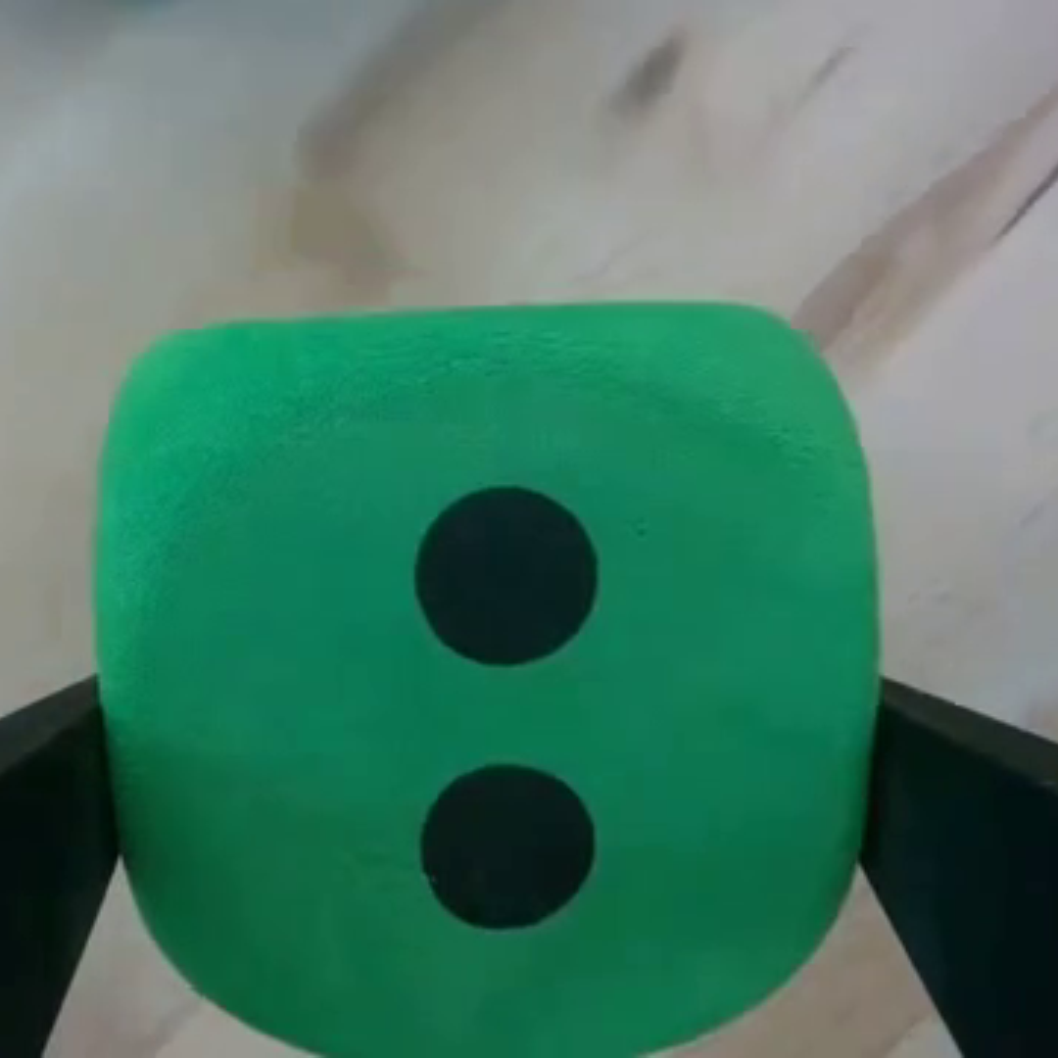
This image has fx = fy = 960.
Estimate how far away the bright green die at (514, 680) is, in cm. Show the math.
Real size ≈ 7.4 cm
Edge pixels: (101, 680), (877, 680)
Size in the image = 877 − 101 = 776 px
Depth = focal length × real size / size in the image = 960 × 7.4 / 776 = 9.2 cm
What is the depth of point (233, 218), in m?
0.213
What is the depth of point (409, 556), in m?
0.088
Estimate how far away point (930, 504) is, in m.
0.227
